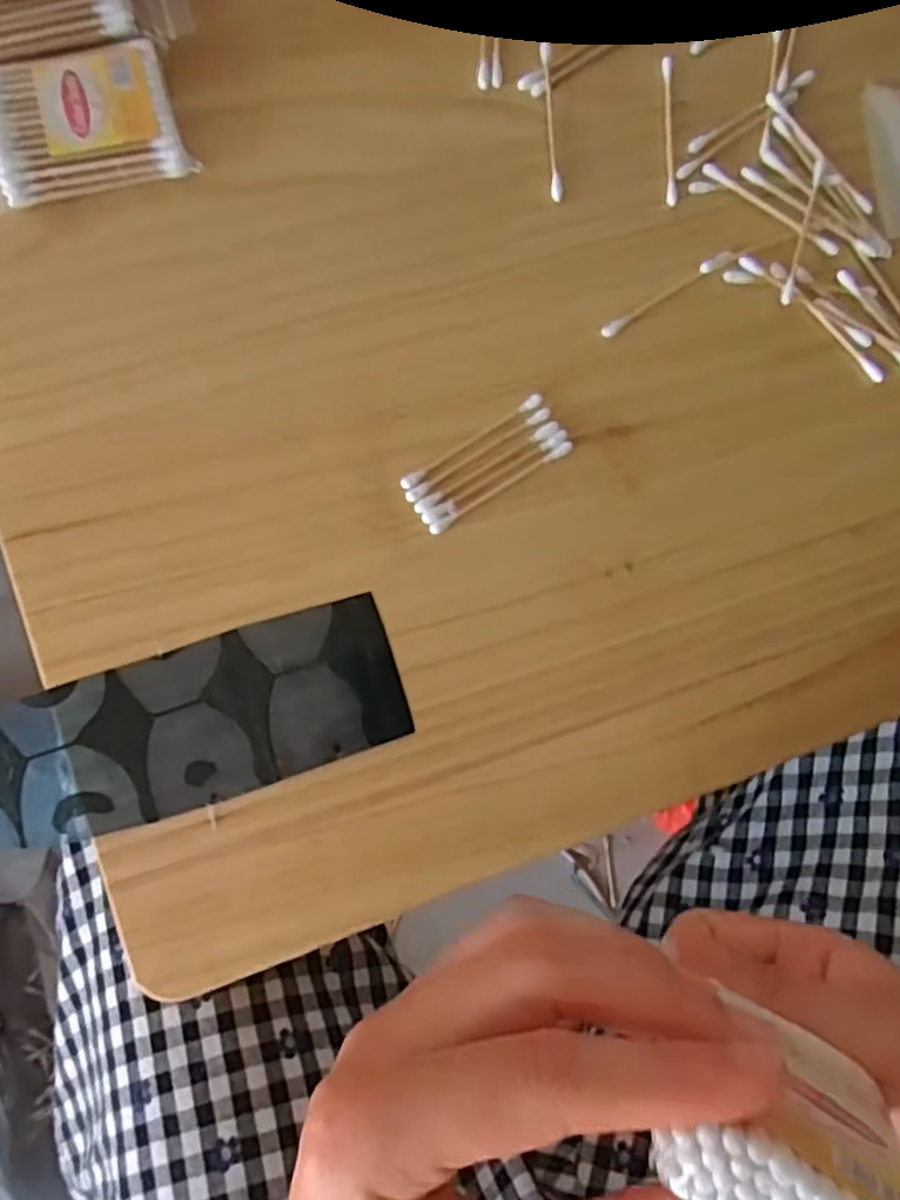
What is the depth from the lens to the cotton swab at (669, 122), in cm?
33.8
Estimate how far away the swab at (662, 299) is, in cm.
32.9
